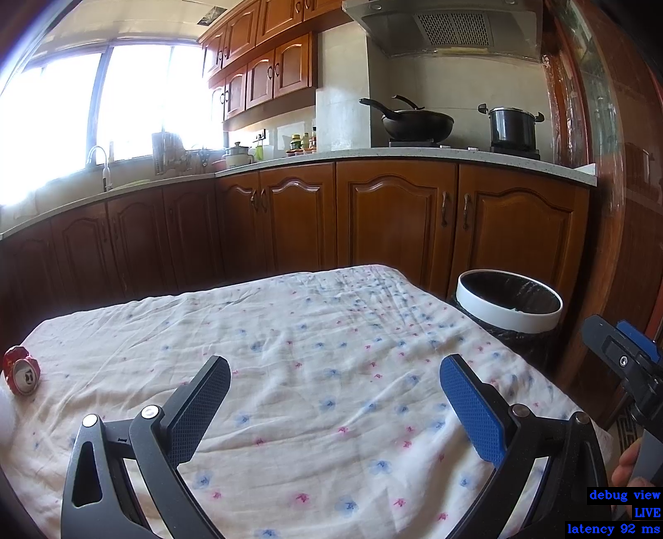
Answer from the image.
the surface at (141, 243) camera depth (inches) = 43.8
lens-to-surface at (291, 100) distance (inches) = 52.6
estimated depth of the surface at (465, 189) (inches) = 27.4
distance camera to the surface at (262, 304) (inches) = 16.4
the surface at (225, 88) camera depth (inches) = 57.8
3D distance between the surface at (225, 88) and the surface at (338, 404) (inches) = 87.4
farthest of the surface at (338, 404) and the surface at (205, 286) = surface at (205, 286)
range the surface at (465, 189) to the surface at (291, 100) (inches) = 50.3
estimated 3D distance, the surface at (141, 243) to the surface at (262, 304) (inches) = 46.6
